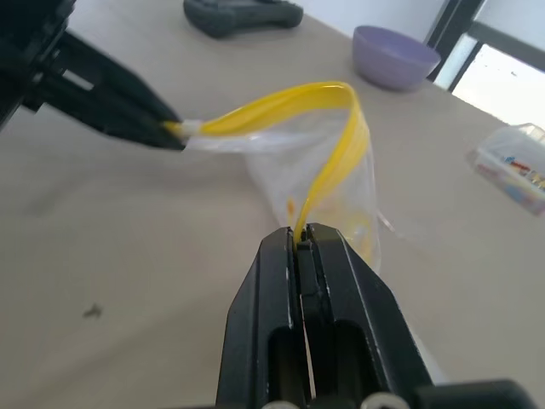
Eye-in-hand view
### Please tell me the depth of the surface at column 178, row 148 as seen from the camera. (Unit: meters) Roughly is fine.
About 0.21 m from the camera.

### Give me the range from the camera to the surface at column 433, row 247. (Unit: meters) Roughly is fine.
About 0.26 m from the camera.

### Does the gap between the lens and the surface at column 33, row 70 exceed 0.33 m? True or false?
False.

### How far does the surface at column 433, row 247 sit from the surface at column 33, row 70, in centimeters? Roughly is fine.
roughly 28 cm

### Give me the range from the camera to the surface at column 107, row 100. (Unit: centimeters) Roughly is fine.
Looks like 18 cm.

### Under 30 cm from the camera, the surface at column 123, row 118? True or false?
True.

